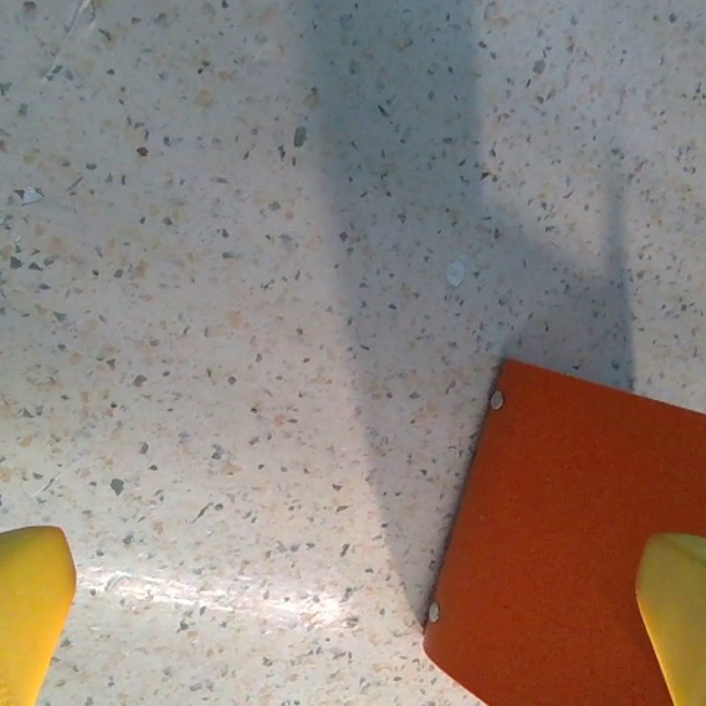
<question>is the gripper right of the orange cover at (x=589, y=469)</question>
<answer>No.</answer>
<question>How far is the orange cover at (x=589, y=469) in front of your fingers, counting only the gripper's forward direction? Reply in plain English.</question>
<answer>Ignoring sideways offset, the orange cover at (x=589, y=469) is ahead of the fingertips along the approach axis by 6.6 cm.</answer>
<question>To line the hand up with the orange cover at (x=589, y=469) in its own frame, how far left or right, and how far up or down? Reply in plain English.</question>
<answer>The in-plane displacement from the gripper axis to the orange cover at (x=589, y=469) amounts to 6.8 cm right and 3.3 cm down.</answer>
